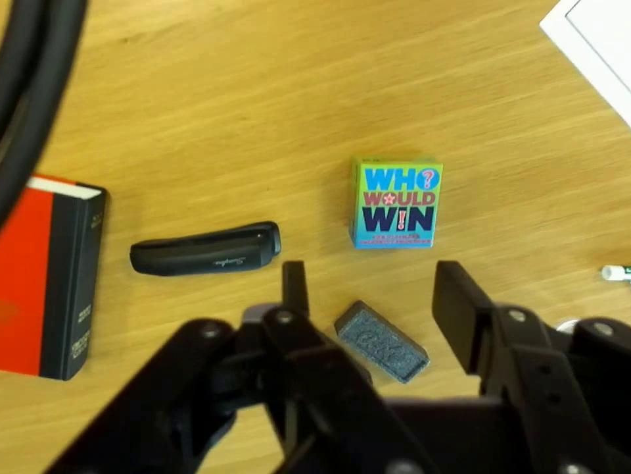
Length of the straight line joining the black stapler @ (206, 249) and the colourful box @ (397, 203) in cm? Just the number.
21
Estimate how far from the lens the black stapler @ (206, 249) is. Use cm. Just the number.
53
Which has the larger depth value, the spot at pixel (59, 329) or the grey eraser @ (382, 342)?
grey eraser @ (382, 342)
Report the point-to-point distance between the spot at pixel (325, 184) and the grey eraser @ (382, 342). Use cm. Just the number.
22
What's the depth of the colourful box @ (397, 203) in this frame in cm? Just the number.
52
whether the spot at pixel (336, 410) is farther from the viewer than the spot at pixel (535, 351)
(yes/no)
no
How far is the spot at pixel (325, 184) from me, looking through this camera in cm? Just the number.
56
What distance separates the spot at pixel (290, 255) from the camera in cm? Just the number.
59
